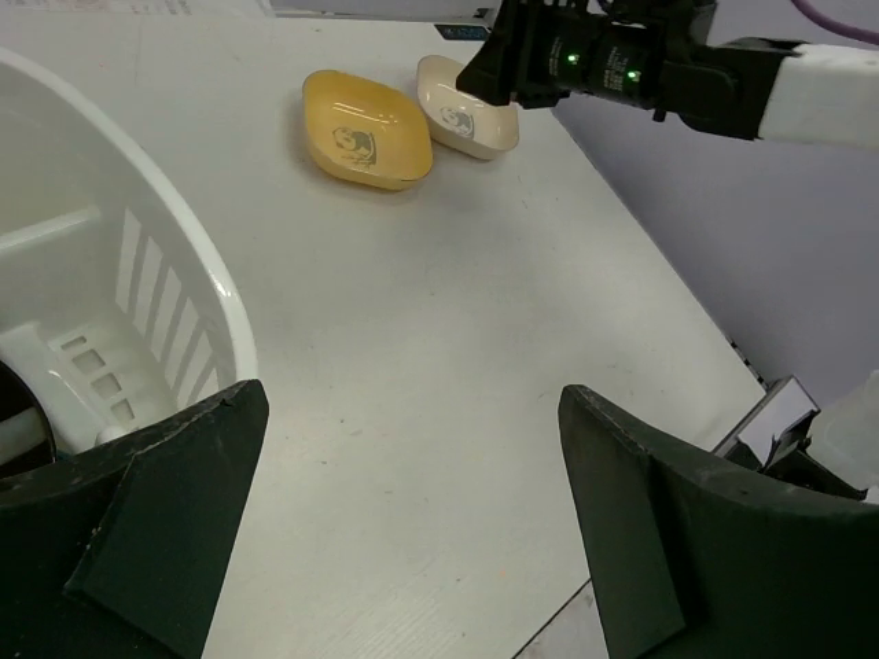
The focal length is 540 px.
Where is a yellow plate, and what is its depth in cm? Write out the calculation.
Position in the image: (367, 131)
Opposite edges: (306, 116), (429, 147)
Size in the image = sqrt((429 - 306)^2 + (147 - 116)^2) = 127 px
Real size ≈ 13.9 cm
Depth = focal length * real size / size in the image = 540 * 13.9 / 127 = 59.1 cm
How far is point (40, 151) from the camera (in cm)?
30.6
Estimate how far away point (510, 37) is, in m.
0.46
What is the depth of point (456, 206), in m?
0.62
